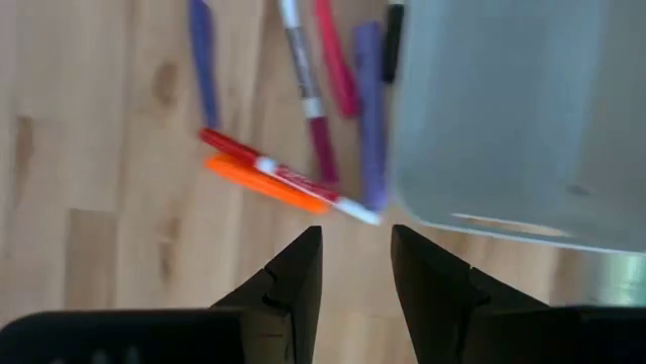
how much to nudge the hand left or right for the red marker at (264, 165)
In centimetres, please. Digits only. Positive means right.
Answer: -5.5
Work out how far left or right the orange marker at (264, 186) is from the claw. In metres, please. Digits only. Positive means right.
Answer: -0.055
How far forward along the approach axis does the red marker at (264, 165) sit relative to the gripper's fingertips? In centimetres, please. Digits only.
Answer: 11.5
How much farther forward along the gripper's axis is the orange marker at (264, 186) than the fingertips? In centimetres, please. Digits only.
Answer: 11.1
